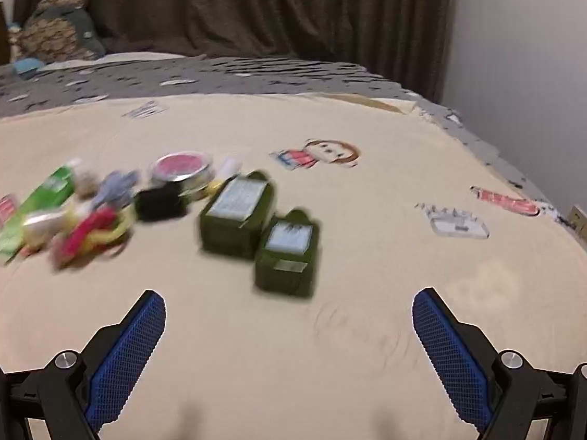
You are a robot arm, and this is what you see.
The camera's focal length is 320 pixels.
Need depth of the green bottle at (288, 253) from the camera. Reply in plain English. The green bottle at (288, 253) lies at roughly 21.1 cm from the camera.
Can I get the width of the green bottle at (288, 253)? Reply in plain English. The width of the green bottle at (288, 253) is 3.9 cm.
